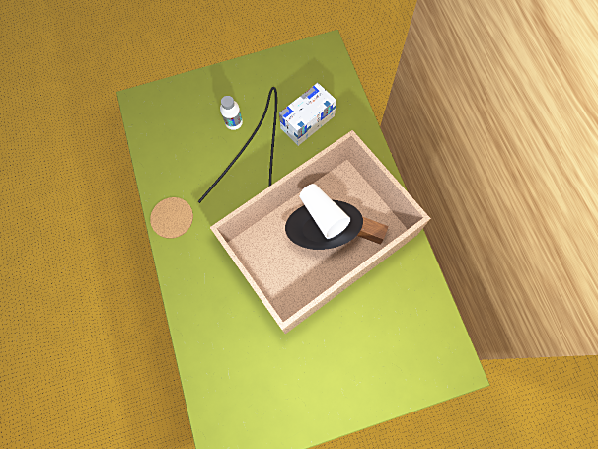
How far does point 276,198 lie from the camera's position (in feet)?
3.299

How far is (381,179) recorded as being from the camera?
98.7 cm

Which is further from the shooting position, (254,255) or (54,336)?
(54,336)

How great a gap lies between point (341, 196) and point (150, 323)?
1.195 m

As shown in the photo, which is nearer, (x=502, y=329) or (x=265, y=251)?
(x=265, y=251)

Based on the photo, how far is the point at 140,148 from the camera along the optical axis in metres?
1.119

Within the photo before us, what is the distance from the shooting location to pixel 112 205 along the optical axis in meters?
2.040

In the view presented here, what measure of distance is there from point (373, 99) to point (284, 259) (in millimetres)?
1415

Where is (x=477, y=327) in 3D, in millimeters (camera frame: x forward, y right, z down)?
(1510, 607, 350)

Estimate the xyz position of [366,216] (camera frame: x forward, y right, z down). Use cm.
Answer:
(104.7, 16.0, -1.9)

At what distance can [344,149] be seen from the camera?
102.5 centimetres

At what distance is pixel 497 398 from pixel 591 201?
120.9 centimetres

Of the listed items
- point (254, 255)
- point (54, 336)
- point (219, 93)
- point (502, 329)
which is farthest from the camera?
point (54, 336)

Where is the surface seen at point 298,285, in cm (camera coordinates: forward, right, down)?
(99.9, -0.1, 13.9)

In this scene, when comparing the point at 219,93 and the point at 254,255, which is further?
the point at 219,93

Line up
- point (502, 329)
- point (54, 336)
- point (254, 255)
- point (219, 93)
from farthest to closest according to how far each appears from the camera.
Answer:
point (54, 336)
point (502, 329)
point (219, 93)
point (254, 255)

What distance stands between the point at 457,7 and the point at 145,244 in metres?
1.535

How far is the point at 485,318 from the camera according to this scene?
4.655 ft

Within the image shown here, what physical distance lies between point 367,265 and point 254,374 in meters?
0.339

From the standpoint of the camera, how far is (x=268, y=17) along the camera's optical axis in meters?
2.353

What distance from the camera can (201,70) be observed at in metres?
1.187

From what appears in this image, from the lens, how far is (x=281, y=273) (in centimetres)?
100.9

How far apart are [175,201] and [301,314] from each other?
0.433 m
